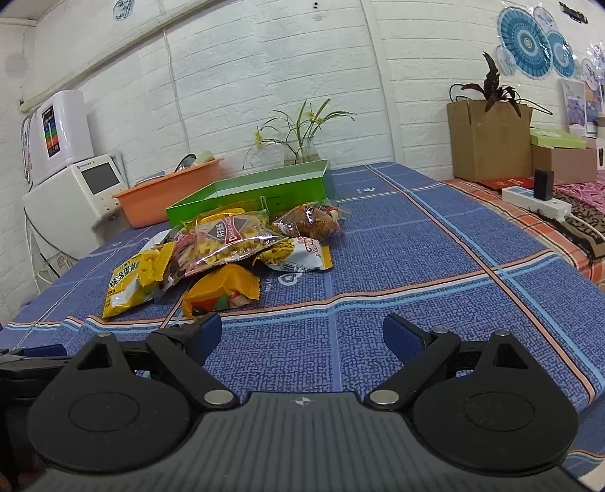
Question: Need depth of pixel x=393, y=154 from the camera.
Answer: 32.6 in

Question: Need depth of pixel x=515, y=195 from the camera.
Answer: 19.7 in

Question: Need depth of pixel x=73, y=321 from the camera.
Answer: 10.6 in

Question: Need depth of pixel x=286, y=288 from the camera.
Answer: 10.5 in

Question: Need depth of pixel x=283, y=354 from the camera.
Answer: 7.3 in

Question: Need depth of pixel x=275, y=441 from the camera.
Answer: 1.7 in

